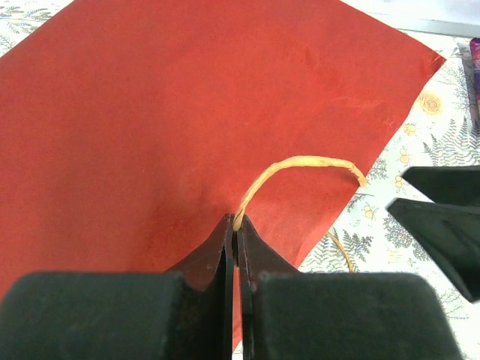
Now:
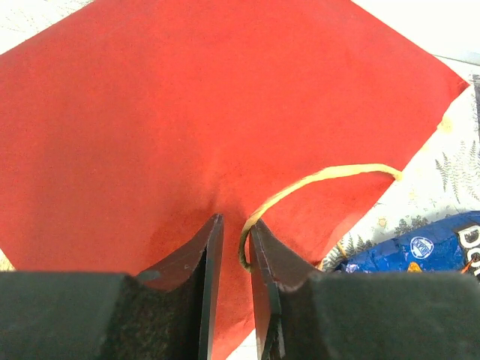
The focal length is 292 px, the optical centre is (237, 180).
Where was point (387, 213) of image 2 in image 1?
[373, 204]
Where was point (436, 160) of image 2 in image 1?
[424, 143]
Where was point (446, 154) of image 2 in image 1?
[435, 136]
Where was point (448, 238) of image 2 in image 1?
hidden
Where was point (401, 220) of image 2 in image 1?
hidden
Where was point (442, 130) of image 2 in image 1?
[427, 110]
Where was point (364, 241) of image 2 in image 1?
[350, 236]
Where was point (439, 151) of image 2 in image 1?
[426, 133]
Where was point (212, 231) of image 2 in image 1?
on the gripper
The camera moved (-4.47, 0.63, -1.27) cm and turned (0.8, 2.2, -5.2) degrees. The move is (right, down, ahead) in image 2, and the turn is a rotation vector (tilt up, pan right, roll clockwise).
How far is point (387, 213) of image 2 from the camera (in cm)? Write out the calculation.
Match in image 1: (373, 204)
Lens distortion: small
Without the rotation = (373, 204) rotated by (-0.8, -2.2, 5.2) degrees = (357, 219)
Shift in x = 357 - 387 = -30 px
Pixels from centre = 357 - 237 = 120 px
Depth = (focal length * move right - pixels from centre * move ahead) / shift = (292 * (-4.47) - 120 * (-1.27)) / (-30) = (-1305.24 - (-152.4)) / (-30) = -1152.84 / (-30) = 38.4 cm
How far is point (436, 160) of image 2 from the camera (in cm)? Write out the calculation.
Match in image 1: (424, 143)
Lens distortion: too large to triangulate
Depth by eye: about 41.3 cm
